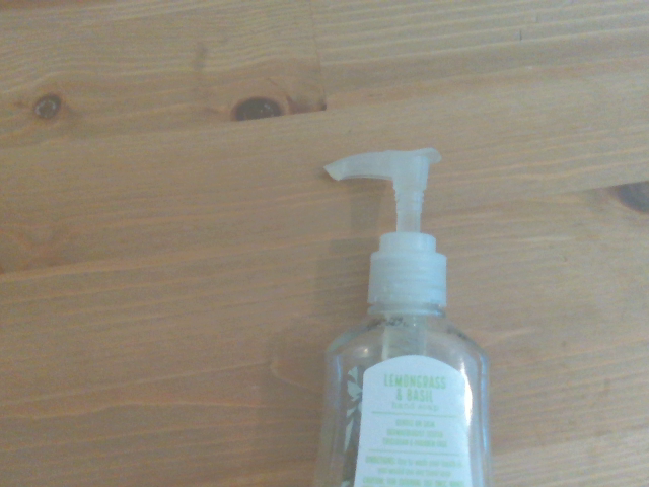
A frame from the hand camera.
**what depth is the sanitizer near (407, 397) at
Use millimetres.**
Roughly 199 mm.

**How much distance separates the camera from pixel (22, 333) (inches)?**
Roughly 8.9 in.

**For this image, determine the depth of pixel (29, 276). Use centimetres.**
Roughly 22.9 cm.

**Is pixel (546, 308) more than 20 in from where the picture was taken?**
No.

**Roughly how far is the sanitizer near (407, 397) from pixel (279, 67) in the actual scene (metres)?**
Roughly 0.139 m.

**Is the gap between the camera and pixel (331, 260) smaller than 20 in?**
Yes.

